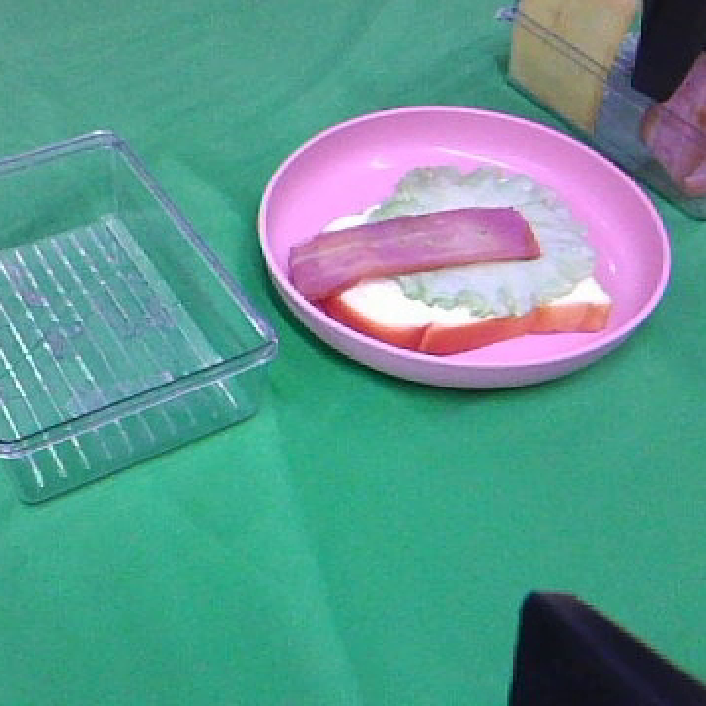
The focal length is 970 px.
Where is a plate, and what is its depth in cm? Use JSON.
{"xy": [346, 168], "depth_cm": 57.2}
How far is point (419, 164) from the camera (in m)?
0.576
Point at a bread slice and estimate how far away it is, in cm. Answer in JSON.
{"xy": [375, 306], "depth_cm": 48.5}
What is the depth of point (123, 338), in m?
0.503
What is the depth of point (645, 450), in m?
0.453
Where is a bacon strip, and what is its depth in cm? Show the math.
Pixel: (332, 261)
Opposite edges: (291, 272), (529, 225)
Span in pixels = √((529 - 291)² + (272 - 225)²) = 243 px
Physical span ≈ 12.6 cm
Distance = focal length × physical span / span in pixels = 970 × 12.6 / 243 = 50.3 cm
